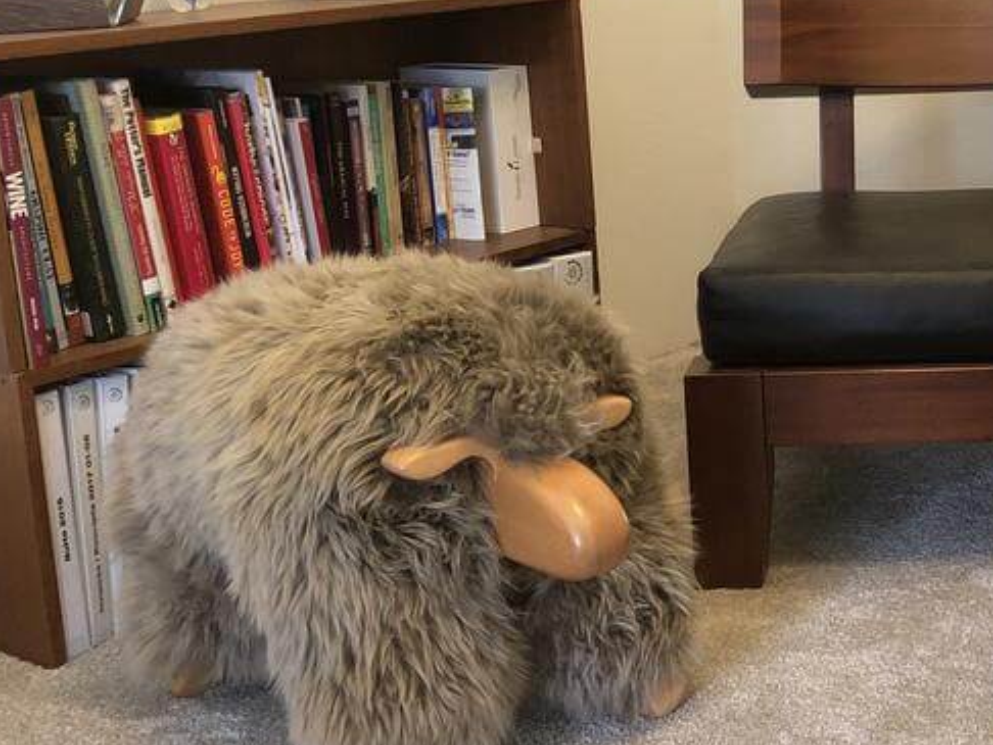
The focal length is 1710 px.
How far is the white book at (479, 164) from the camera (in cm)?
219.1
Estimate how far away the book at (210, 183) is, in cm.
188.0
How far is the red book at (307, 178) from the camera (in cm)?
198.1
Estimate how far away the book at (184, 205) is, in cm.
184.5
